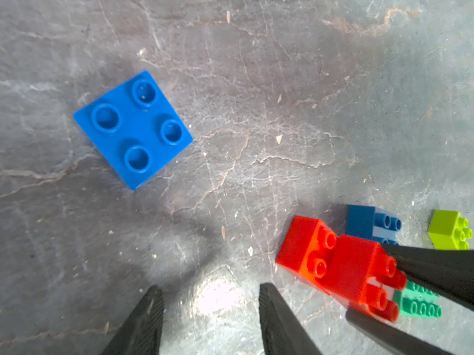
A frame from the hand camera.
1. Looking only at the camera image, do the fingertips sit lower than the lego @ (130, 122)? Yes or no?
yes
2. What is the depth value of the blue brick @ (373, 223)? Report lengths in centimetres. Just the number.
15.3
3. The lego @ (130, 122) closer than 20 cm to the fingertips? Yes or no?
yes
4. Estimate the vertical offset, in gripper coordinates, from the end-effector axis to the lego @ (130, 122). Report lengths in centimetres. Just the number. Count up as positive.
6.9
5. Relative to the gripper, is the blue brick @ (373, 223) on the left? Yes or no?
no
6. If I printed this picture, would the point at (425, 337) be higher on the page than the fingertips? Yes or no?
no
